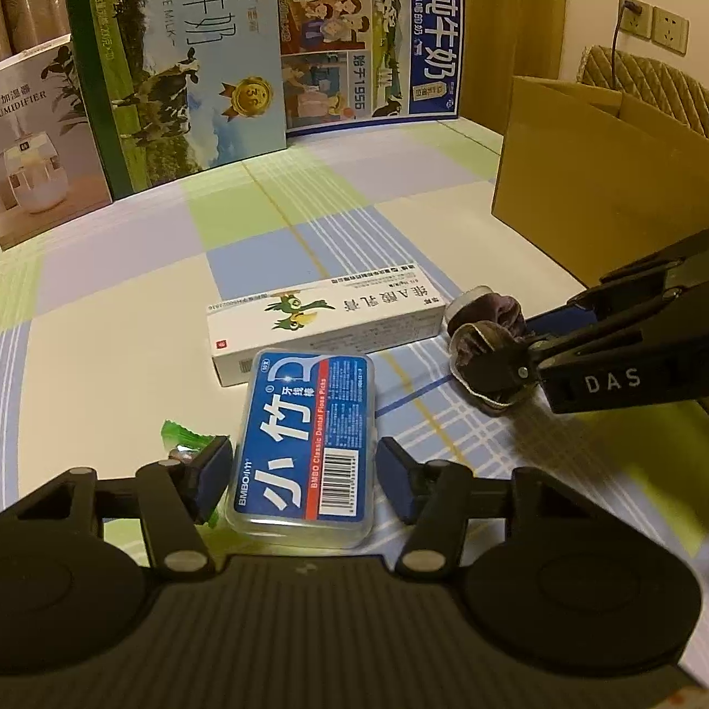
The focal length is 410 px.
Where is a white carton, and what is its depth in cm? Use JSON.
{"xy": [390, 306], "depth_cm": 21.0}
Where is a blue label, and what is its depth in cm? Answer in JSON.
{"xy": [305, 444], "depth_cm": 15.0}
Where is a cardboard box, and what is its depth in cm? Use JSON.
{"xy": [605, 180], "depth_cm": 19.9}
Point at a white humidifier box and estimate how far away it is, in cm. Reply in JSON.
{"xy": [35, 173], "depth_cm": 30.2}
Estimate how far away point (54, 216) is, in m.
0.34
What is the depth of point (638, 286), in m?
0.14
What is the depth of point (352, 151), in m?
0.42
